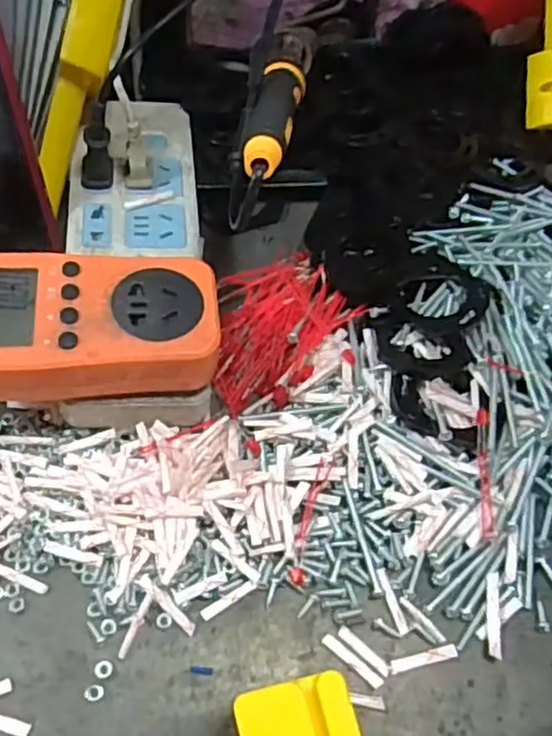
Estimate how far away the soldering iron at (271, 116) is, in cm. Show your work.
Edge pixels: (300, 28), (236, 232)
Real size across the view: about 10.6 cm
Size in the image = sqrt((300 - 236)^2 + (232 - 28)^2) = 214 px
Focal length: about 680 px
Depth = focal length * real size / size in the image = 680 * 10.6 / 214 = 33.7 cm
